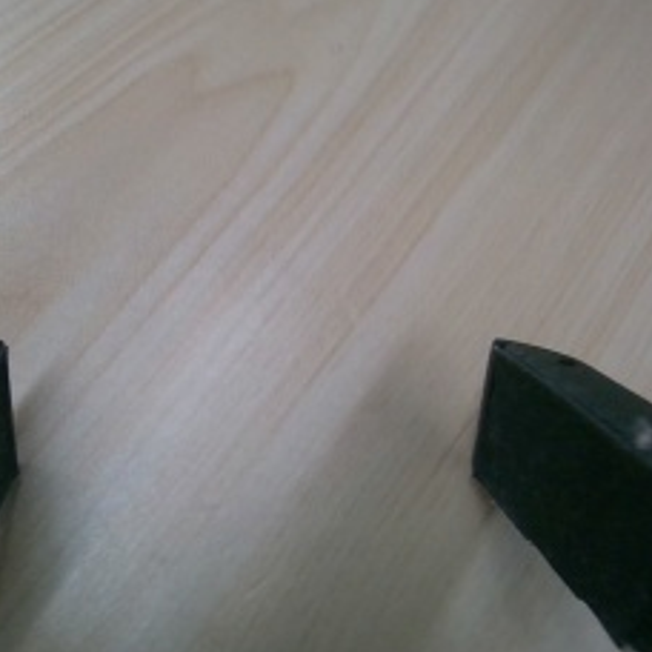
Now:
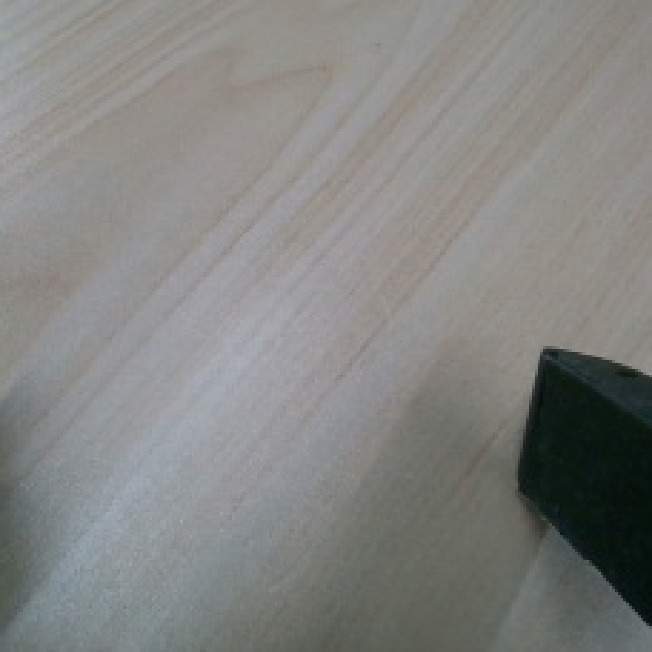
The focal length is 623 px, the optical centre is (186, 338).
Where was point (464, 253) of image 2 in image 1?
[427, 255]
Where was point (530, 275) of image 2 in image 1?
[491, 275]
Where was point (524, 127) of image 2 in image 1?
[483, 127]
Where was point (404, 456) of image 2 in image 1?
[373, 458]
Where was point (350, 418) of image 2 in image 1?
[320, 424]
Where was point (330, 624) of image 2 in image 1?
[305, 626]
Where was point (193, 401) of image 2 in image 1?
[166, 413]
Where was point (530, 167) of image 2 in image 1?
[490, 167]
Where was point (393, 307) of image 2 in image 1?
[359, 311]
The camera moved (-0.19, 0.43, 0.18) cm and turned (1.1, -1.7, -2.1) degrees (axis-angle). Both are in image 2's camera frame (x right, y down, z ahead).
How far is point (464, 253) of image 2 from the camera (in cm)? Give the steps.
Match in image 1: (427, 255)
Lens distortion: small
Corrected for the turn = (427, 255) rotated by (-1.1, 1.7, 2.1) degrees = (451, 276)
Parallax in y = 276 - 253 = 23 px
Pixels from centre = 276 - 338 = -62 px
Depth = (focal length * move down - pixels from centre * move ahead) / parallax = (623 * 0.43 - (-62) * 0.18) / 23 = (267.89 - (-11.16)) / 23 = 279.05 / 23 = 12.1 cm
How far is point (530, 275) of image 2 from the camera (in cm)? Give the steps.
Match in image 1: (491, 275)
Lens distortion: small
Corrected for the turn = (491, 275) rotated by (-1.1, 1.7, 2.1) degrees = (516, 298)
Parallax in y = 298 - 275 = 23 px
Pixels from centre = 298 - 338 = -40 px
Depth = (focal length * move down - pixels from centre * move ahead) / parallax = (623 * 0.43 - (-40) * 0.18) / 23 = (267.89 - (-7.2)) / 23 = 275.09 / 23 = 12.0 cm
